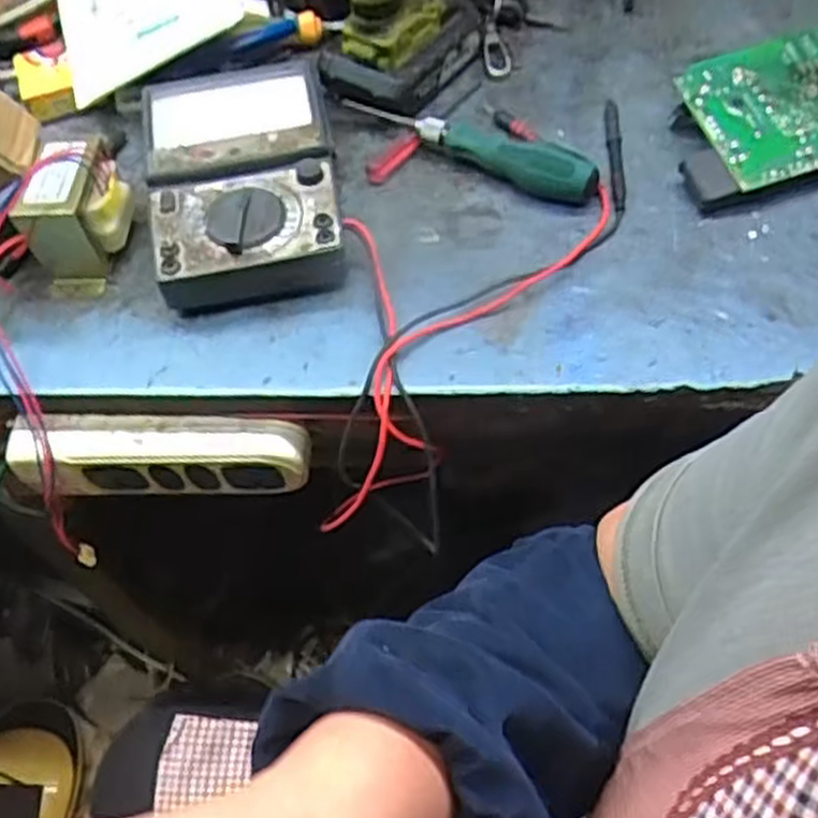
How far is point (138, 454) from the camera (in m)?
0.497
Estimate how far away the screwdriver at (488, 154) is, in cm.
55.0
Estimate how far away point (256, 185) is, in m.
0.506
